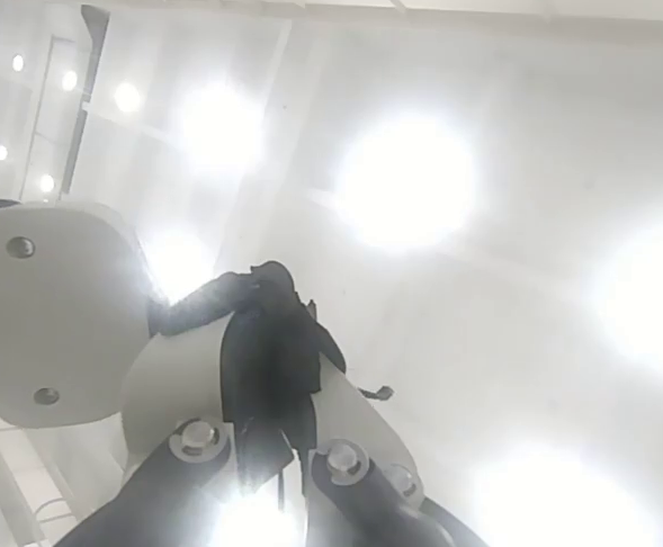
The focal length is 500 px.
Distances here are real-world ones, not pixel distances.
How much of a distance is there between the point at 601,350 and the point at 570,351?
219 millimetres

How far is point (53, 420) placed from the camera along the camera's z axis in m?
0.121

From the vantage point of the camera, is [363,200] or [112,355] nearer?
[112,355]

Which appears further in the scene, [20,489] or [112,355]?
[20,489]

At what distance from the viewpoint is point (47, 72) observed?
6.243 meters

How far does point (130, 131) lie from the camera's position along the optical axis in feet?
19.384

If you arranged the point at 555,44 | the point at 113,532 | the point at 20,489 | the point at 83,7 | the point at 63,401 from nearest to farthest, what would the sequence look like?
the point at 113,532
the point at 63,401
the point at 555,44
the point at 20,489
the point at 83,7

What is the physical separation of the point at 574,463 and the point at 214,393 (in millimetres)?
4943

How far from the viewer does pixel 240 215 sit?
537.1 centimetres

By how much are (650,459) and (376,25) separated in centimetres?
444.8

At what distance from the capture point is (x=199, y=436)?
90 mm

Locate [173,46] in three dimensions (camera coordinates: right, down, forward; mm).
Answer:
(-1841, -2511, 5882)

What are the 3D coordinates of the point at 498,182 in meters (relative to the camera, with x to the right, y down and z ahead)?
(1.344, -0.704, 4.478)

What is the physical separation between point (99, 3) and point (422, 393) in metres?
5.944

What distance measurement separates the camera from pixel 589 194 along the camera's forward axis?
4.218 metres

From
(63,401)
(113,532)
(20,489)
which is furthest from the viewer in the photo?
(20,489)

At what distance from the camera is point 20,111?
625.9 cm

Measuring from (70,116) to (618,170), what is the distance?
5831 mm

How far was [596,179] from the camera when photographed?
4.203m

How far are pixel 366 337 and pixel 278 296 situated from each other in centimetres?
477.2

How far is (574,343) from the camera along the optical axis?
4.256m

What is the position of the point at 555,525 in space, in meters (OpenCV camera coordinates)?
(1.912, 2.219, 4.345)
